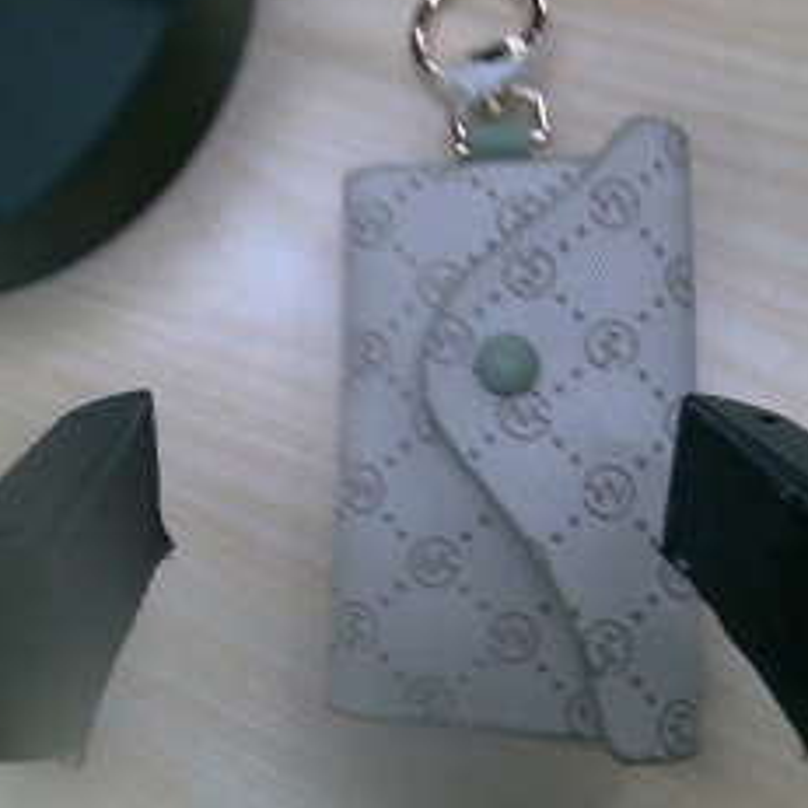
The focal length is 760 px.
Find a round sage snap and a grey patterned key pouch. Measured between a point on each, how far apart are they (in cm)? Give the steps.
Round sage snap: at (508, 362), depth ≈ 12.5 cm
Grey patterned key pouch: at (519, 627), depth ≈ 12.8 cm
Gap across the image ≈ 4.5 cm
Depth gap = 12.8 - 12.5 = 0.3 cm
Total distance = sqrt(gap across the image^2 + depth gap^2) = sqrt(4.5^2 + 0.3^2) = 4.5 cm
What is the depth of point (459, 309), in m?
0.13
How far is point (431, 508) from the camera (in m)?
0.13
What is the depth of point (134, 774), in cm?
15.9
